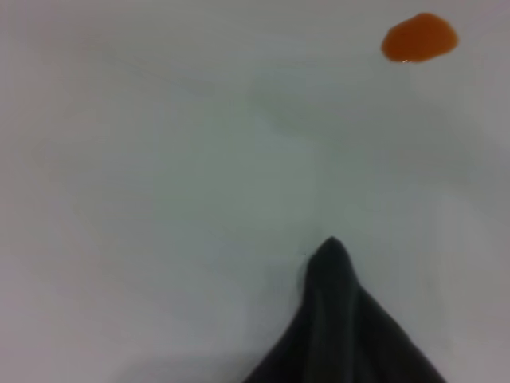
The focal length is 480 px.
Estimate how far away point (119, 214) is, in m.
0.303
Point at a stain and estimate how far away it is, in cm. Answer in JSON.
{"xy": [425, 36], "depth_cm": 34.8}
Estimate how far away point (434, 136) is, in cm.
31.1
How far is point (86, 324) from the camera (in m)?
0.274
